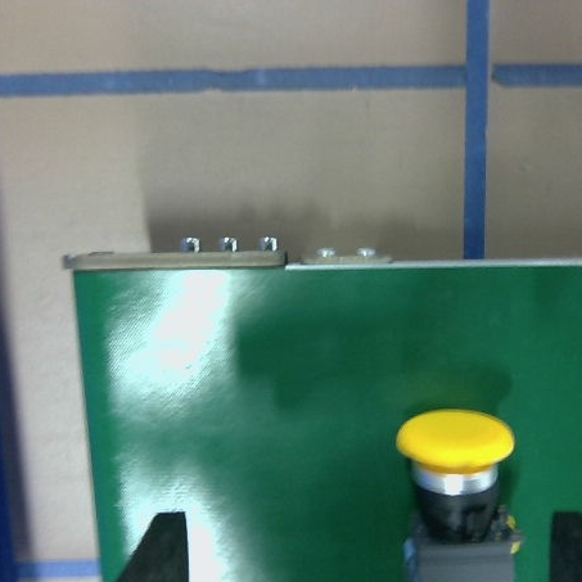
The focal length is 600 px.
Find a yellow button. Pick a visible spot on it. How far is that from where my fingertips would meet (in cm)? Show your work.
Where the fingertips would meet: pixel (374, 524), depth ≈ 16.0 cm
Yellow button: pixel (443, 440), depth ≈ 21.9 cm
Ahead = object depth − fingertip depth = 21.9 − 16.0 = 5.9 cm
Right of the fingertips ≈ 3.0 cm
Down from the fingertips ≈ -1.0 cm
Distance = √(ahead² + right² + down²) = √(5.9² + 3.0² + (-1.0)²) = 6.7 cm
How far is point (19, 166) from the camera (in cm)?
28.0
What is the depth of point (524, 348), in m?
0.223
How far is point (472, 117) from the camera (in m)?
0.278
